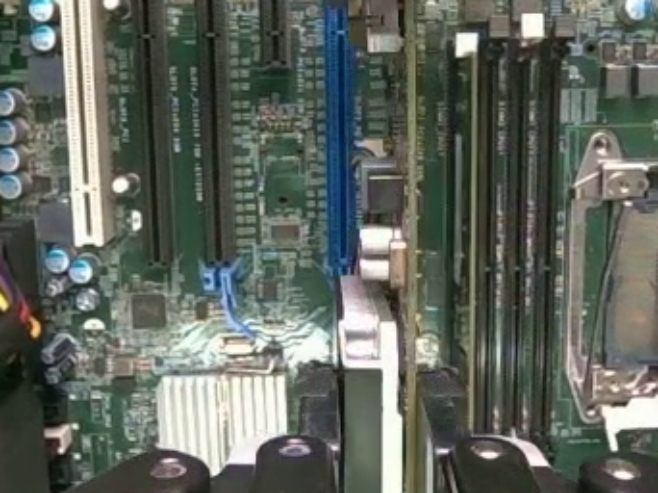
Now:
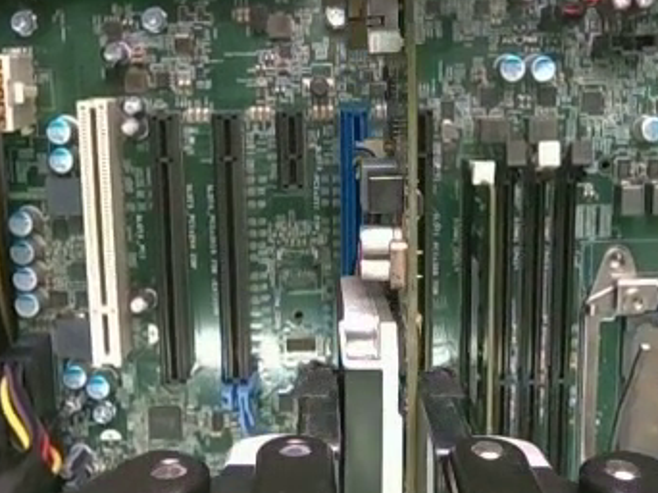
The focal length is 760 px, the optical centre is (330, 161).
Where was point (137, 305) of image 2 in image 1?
[119, 186]
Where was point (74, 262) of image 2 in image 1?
[57, 147]
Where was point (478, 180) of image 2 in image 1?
[461, 52]
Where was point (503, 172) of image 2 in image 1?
[486, 47]
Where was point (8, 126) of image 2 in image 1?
out of view
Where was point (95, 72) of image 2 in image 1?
out of view
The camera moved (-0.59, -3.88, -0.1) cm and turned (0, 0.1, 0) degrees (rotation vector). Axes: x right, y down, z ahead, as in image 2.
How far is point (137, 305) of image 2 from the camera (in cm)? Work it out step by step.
In image 1: (119, 186)
Lens distortion: small
Corrected for the turn = (119, 186) rotated by (0, -0.1, 0) degrees = (118, 186)
Shift in y = 186 - 305 = -119 px
Pixels from centre = 186 - 161 = 25 px
Depth = (focal length * move down - pixels from centre * move ahead) / shift = (760 * (-3.88) - 25 * (-0.1)) / (-119) = (-2948.8 - (-2.5)) / (-119) = -2946.3 / (-119) = 24.8 cm
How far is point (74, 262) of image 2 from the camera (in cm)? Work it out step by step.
In image 1: (57, 147)
Lens distortion: small
Corrected for the turn = (57, 147) rotated by (0, -0.1, 0) degrees = (56, 147)
Shift in y = 147 - 262 = -115 px
Pixels from centre = 147 - 161 = -14 px
Depth = (focal length * move down - pixels from centre * move ahead) / shift = (760 * (-3.88) - (-14) * (-0.1)) / (-115) = (-2948.8 - 1.4) / (-115) = -2950.2 / (-115) = 25.7 cm
